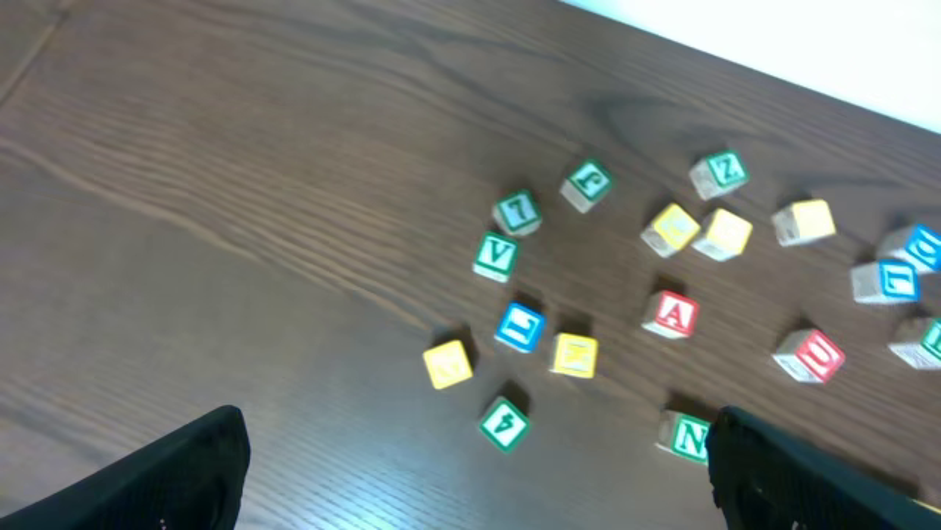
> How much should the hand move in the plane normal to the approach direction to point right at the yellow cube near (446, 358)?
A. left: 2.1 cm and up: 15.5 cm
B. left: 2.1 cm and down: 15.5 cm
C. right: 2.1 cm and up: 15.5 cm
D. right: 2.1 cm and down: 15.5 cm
B
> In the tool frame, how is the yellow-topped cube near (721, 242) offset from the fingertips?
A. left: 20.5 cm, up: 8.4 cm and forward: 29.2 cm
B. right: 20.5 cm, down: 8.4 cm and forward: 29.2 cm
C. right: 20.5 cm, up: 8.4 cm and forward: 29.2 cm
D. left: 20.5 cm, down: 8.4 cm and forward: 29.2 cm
B
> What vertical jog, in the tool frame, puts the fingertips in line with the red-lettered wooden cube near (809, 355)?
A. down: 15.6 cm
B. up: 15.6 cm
A
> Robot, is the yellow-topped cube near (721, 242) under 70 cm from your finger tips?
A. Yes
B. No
A
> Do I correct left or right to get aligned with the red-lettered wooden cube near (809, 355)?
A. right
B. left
A
